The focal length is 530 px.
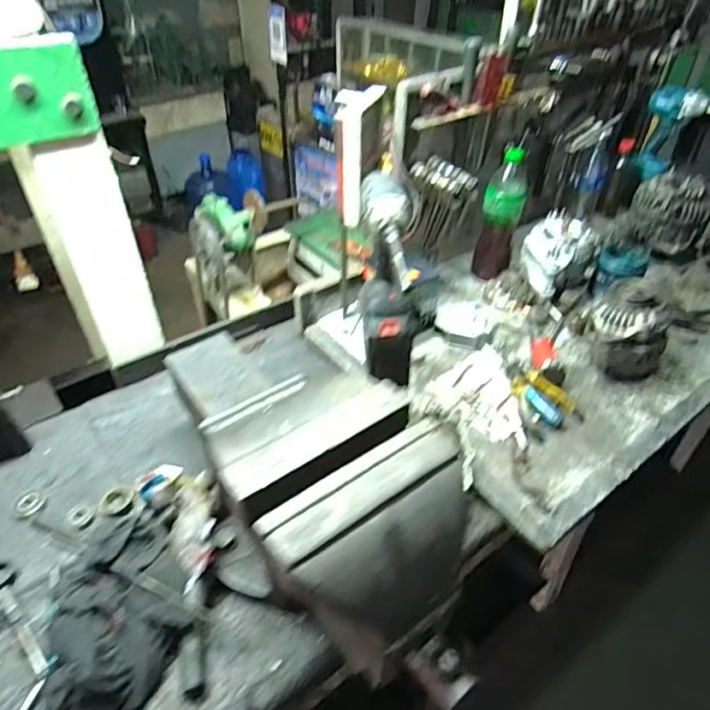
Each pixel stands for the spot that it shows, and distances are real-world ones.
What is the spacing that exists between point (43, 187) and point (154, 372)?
1.176 ft

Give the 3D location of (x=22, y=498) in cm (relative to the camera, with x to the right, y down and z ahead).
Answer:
(-48.5, 20.9, 76.6)

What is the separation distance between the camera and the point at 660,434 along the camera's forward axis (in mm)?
838

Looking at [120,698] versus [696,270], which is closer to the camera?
[120,698]

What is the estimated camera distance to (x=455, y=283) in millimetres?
1155

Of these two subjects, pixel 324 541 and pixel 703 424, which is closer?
pixel 324 541

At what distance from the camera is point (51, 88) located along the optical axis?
739 millimetres

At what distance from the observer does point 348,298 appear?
3.444 feet

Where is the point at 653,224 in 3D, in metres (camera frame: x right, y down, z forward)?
(0.664, -0.290, 1.169)

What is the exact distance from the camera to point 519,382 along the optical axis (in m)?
0.861

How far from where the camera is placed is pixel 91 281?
940 millimetres

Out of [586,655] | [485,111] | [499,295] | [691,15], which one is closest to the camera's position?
[485,111]

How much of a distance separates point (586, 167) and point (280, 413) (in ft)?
3.548

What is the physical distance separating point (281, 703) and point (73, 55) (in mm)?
883

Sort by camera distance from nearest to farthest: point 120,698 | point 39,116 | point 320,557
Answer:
point 320,557, point 120,698, point 39,116

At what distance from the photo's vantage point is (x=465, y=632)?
1.271m

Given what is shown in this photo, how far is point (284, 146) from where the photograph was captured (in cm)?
211.4

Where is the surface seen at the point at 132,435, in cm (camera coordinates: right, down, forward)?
(-37.0, 13.4, 87.3)

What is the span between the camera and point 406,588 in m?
0.452

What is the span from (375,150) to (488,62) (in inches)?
11.01

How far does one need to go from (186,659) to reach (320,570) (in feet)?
0.917

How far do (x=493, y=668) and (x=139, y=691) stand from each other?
0.996 meters

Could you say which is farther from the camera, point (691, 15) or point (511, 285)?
point (691, 15)
